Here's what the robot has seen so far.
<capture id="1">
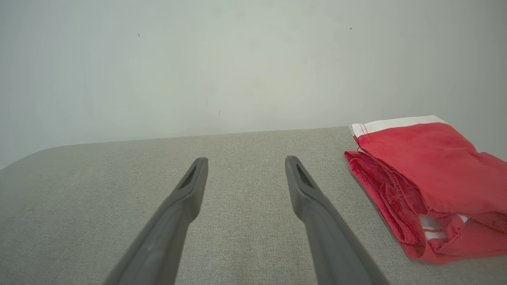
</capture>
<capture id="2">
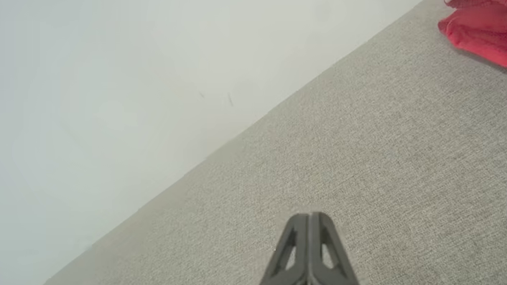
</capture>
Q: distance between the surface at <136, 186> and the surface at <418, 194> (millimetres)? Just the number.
659
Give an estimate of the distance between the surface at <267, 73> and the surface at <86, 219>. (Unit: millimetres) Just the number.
491
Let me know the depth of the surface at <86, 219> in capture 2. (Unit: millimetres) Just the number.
797
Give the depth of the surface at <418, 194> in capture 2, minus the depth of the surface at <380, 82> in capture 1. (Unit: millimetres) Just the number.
-366
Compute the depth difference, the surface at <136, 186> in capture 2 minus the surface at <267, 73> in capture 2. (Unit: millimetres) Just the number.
107
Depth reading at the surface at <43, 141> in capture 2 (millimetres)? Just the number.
724
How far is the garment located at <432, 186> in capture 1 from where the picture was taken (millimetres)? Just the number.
181
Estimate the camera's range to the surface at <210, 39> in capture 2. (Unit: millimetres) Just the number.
635
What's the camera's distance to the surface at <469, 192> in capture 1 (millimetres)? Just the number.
178
